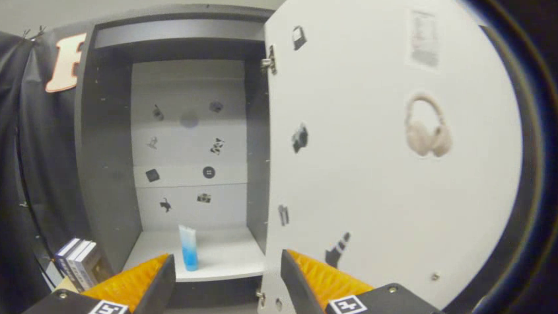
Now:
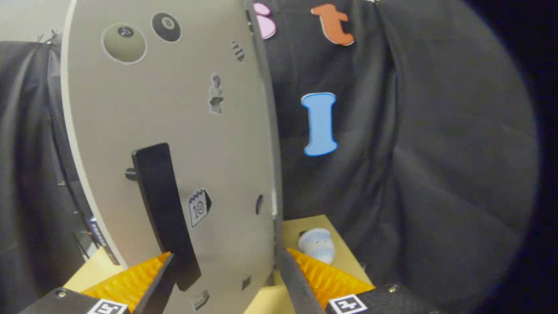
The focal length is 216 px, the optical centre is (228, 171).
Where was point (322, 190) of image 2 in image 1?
hidden
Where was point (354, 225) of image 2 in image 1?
hidden
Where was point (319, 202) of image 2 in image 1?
hidden
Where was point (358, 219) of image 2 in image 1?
hidden
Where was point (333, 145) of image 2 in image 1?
hidden
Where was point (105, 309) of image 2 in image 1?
on the gripper
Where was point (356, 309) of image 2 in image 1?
on the gripper
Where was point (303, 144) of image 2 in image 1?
hidden
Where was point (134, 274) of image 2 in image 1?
on the gripper
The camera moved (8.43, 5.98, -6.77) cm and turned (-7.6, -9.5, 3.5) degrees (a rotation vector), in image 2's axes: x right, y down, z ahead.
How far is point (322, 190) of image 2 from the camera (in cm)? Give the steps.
In image 1: hidden, so can't triangulate
Depth ~ 97.2 cm
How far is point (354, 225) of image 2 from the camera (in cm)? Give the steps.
In image 1: hidden, so can't triangulate
Depth ~ 102.6 cm
